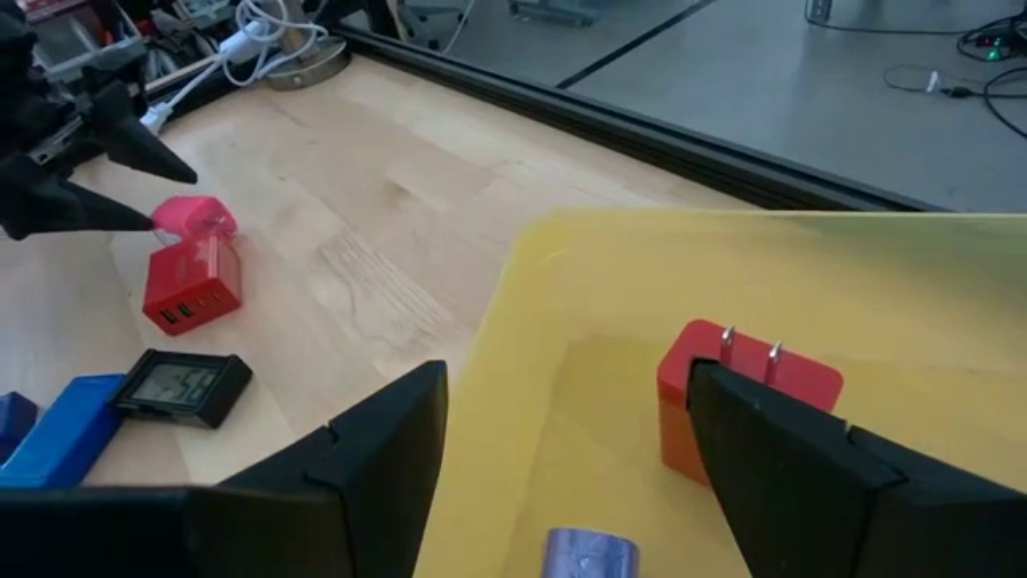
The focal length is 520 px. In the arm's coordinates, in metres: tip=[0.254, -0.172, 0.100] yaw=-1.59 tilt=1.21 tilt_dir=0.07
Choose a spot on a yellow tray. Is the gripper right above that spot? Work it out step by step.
Yellow tray: at (886, 294)
Where the gripper would land: (600, 520)
Error right in the image ~ 0.110 m
Error up in the image ~ 0.067 m
Image right, in the arm's axes = (cos(yaw), sin(yaw)) = (cos(-1.59), sin(-1.59)) = (-0.019, -1.000)
Image up, in the arm's axes = (-sin(yaw), cos(yaw)) = (1.000, -0.019)
Move = error right * image right + error up * image up = 0.110 * (-0.019, -1.000) + 0.067 * (1.000, -0.019) = (0.065, -0.111) m
New position = tip + move = (0.254, -0.172) + (0.065, -0.111) = (0.319, -0.283) m
Length of the move = sqrt(0.065**2 + (-0.111)**2) = 0.129 m
Lined up (within 0.02 m)? 0.129 >= 0.02, so no
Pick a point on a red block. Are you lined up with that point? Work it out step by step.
Red block: at (194, 281)
Where the gripper would land: (600, 520)
Error right in the image ~ -0.213 m
Error up in the image ~ 0.154 m
Image right, in the arm's axes = (cos(yaw), sin(yaw)) = (cos(-1.59), sin(-1.59)) = (-0.019, -1.000)
Image up, in the arm's axes = (-sin(yaw), cos(yaw)) = (1.000, -0.019)
Move = error right * image right + error up * image up = -0.213 * (-0.019, -1.000) + 0.154 * (1.000, -0.019) = (0.158, 0.210) m
New position = tip + move = (0.254, -0.172) + (0.158, 0.210) = (0.412, 0.038) m
Length of the move = sqrt(0.158**2 + 0.210**2) = 0.263 m
Lined up (within 0.02 m)? 0.263 >= 0.02, so no
